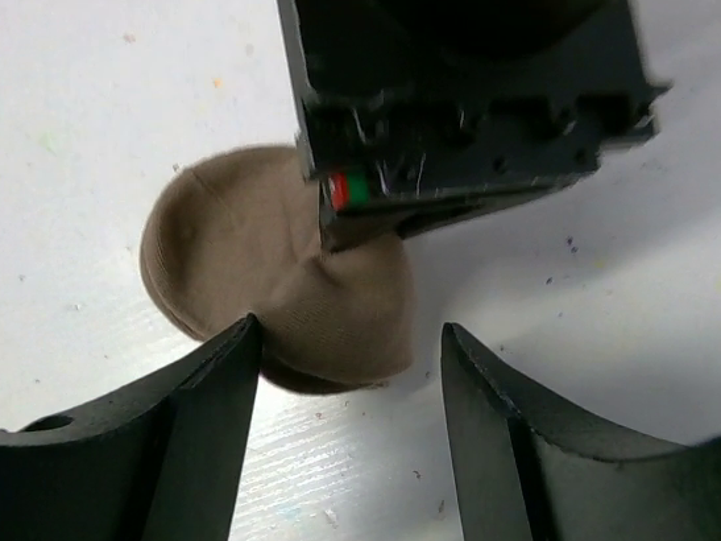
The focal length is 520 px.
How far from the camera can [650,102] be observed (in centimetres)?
10.6

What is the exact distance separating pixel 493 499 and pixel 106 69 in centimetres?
25.9

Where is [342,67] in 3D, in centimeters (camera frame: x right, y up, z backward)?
(-0.3, 3.3, -8.4)

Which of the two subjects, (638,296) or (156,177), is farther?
(156,177)

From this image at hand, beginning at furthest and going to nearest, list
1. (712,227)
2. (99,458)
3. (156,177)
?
(156,177) > (712,227) > (99,458)

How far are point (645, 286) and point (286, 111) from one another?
0.529 ft

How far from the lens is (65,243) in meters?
0.237

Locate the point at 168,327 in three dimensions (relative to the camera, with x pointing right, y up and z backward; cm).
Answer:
(-8.1, -2.4, -21.9)

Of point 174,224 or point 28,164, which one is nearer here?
point 174,224

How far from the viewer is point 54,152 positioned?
0.247 metres

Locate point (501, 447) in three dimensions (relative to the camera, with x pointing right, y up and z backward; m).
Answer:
(0.022, -0.028, -0.081)

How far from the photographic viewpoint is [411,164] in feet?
0.304

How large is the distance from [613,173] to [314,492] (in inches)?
6.54

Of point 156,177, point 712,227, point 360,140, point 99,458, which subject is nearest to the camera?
point 99,458

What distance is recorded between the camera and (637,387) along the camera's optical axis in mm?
179

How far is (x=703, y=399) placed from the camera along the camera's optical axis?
174 mm

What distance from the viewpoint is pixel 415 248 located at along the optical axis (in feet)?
0.668

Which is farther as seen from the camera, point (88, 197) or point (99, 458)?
point (88, 197)

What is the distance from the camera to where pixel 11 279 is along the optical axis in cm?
23.9

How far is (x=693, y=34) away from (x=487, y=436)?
0.639 feet

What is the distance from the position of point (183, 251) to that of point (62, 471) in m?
0.157

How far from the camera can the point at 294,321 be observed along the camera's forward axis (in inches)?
6.10

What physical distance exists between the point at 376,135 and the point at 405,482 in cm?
14.3
